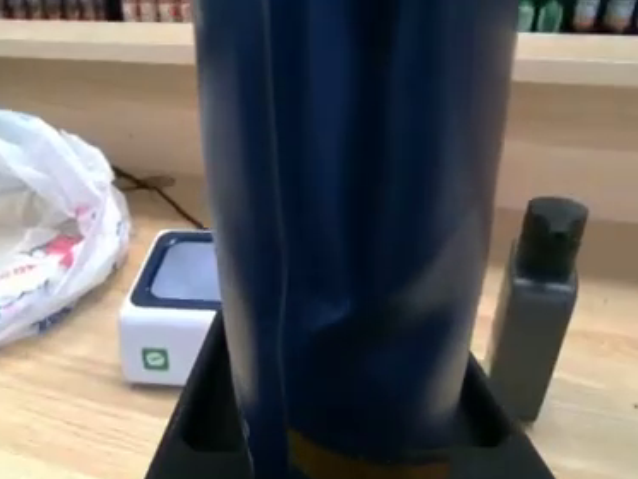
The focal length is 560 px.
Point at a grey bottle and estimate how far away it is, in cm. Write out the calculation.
Pixel: (537, 295)
Edges: (500, 298), (569, 316)
Size in the image = sqrt((569 - 500)**2 + (316 - 298)**2) = 71 px
Real size ~ 3.7 cm
Distance from the camera = focal length * real size / size in the image = 560 * 3.7 / 71 = 29.2 cm
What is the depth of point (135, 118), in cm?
71.8
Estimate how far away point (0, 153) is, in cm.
56.2
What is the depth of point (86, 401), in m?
0.390
